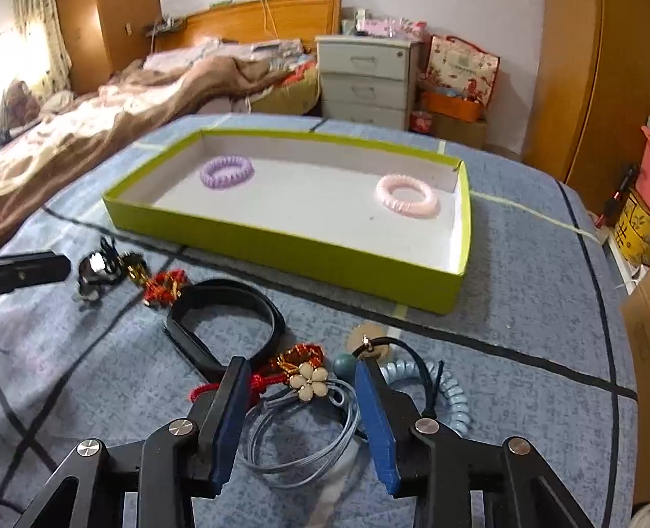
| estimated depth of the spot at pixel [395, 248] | 210mm |
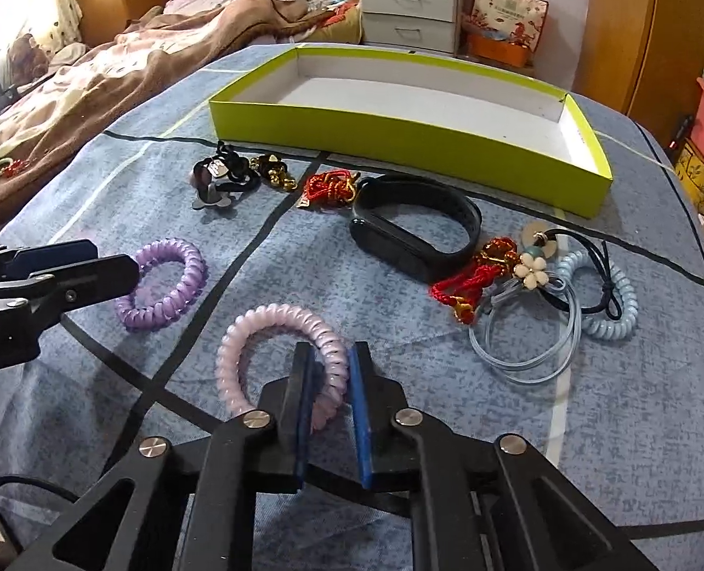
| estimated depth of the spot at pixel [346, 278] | 150mm |
